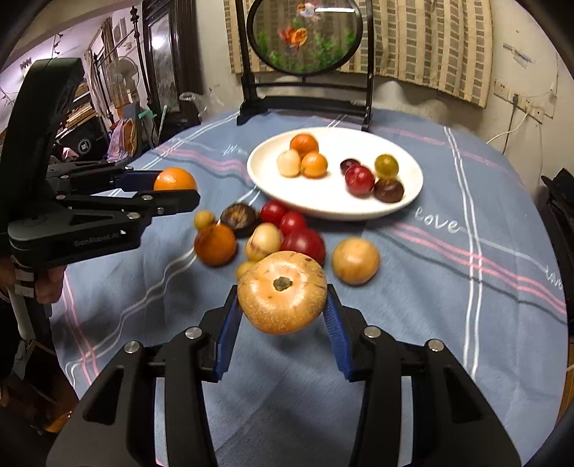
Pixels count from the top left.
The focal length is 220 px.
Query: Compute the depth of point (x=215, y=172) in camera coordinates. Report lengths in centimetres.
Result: 35.5 cm
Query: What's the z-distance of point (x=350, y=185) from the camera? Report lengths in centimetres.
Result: 25.9 cm
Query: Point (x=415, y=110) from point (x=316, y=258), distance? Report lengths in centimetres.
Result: 110.1 cm
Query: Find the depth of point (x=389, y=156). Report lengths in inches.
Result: 10.9 in
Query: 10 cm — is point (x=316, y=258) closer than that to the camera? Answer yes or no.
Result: No
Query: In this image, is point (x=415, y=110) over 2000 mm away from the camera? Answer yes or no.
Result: No
